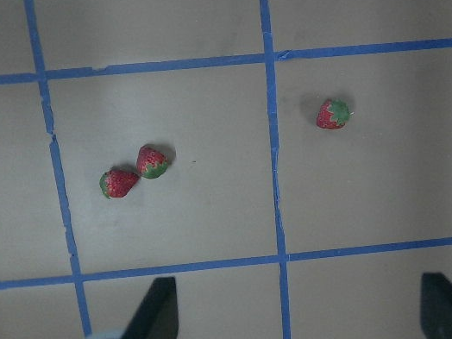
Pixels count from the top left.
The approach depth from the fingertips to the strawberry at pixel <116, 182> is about 26.3 centimetres.
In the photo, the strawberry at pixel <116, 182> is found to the left of the gripper.
